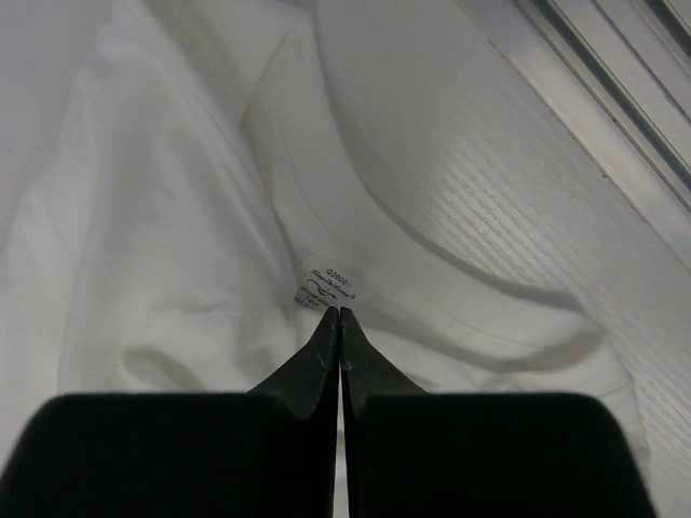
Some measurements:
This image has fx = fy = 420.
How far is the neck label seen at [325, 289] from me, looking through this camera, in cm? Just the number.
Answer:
15.3
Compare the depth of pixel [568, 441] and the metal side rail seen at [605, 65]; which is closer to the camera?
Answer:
pixel [568, 441]
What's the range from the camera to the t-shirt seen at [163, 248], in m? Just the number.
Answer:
0.153
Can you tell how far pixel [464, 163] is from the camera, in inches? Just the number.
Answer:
5.5
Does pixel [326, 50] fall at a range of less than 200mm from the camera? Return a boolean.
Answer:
True
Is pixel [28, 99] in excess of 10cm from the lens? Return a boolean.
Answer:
True
